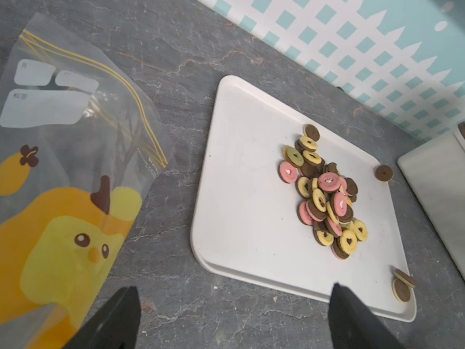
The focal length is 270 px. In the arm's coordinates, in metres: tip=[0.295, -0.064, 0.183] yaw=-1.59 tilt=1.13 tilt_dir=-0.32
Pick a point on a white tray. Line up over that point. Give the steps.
White tray: pixel (253, 242)
Going straight down, the gripper lands at: (121, 321)
Offset right in the image: about 0.134 m
Offset up in the image: about 0.078 m
Image right, in the arm's axes = (cos(yaw), sin(yaw)) = (cos(-1.59), sin(-1.59)) = (-0.019, -1.000)
Image up, in the arm's axes = (-sin(yaw), cos(yaw)) = (1.000, -0.019)
Move = offset right * image right + offset up * image up = 0.134 * (-0.019, -1.000) + 0.078 * (1.000, -0.019) = (0.075, -0.135) m
Goal = tip + move = (0.295, -0.064) + (0.075, -0.135) = (0.370, -0.199) m
Distance to move = sqrt(0.075^2 + (-0.135)^2) = 0.154 m
Lined up before moving (within 0.02 m)? 0.154 >= 0.02, so no
